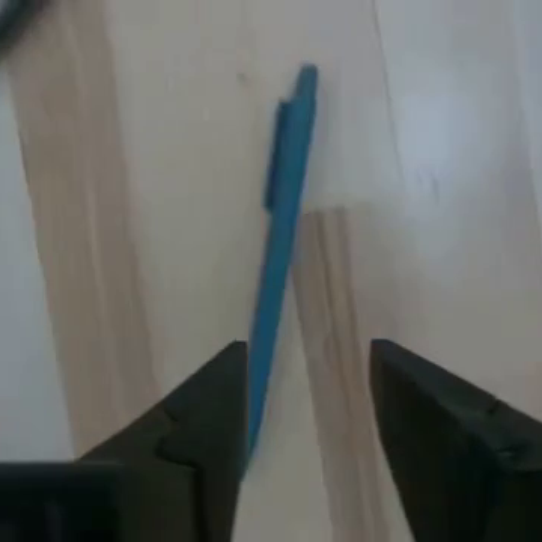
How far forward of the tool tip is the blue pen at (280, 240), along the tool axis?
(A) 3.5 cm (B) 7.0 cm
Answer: B
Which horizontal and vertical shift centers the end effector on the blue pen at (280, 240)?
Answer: 0.4 cm to the left / 0.6 cm up.
